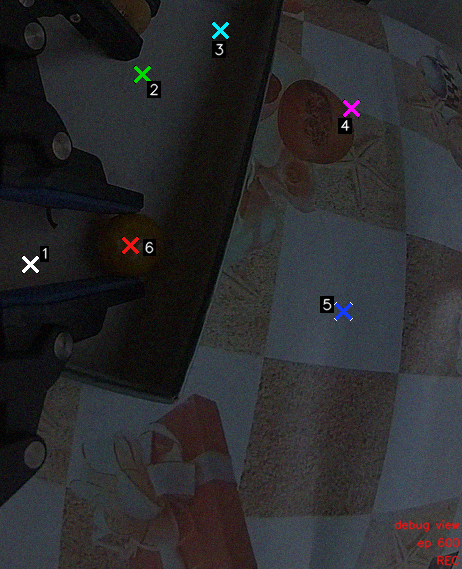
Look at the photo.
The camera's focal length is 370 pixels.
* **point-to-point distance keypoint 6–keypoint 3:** 5.3 inches
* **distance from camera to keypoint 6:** 4.5 inches
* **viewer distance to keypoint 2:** 5.7 inches
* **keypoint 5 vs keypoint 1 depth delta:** 1.0 inches
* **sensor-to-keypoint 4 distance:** 6.8 inches
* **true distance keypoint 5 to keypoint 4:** 4.3 inches
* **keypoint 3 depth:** 6.3 inches
